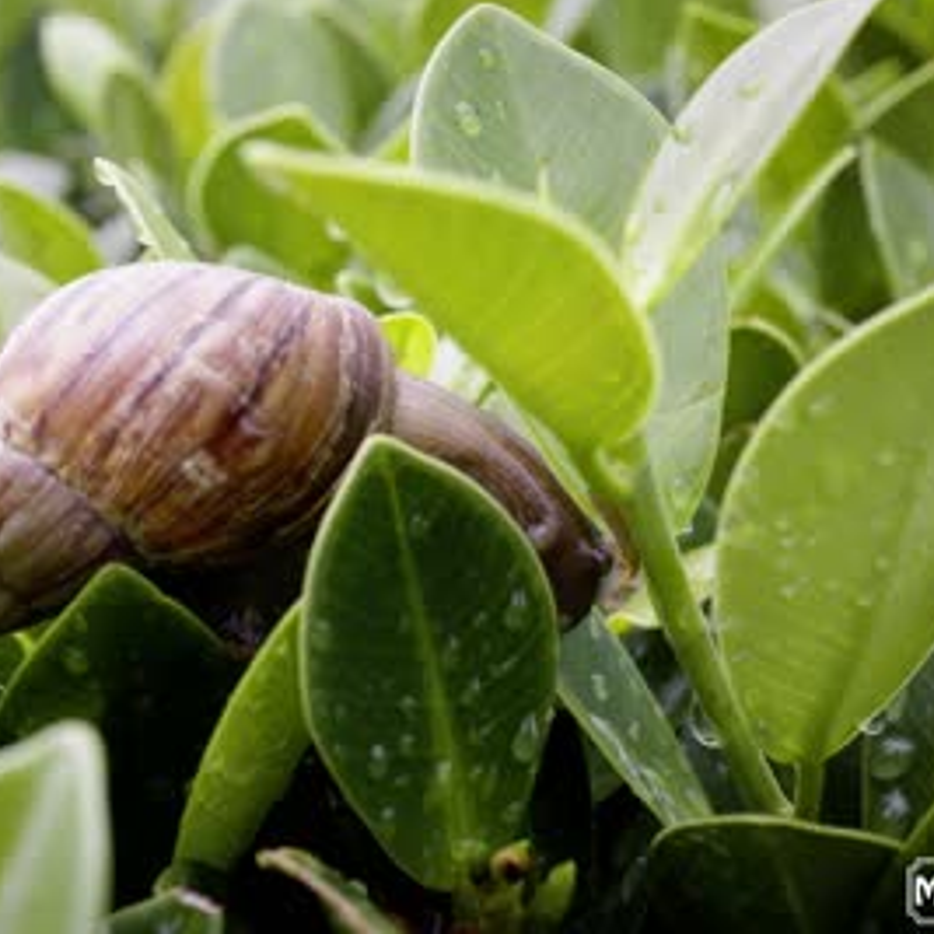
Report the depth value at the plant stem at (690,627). 31.2 cm
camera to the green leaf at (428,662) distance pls 30.7 cm
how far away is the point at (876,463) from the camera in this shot 29.7 cm
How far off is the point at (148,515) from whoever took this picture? 32.2 cm
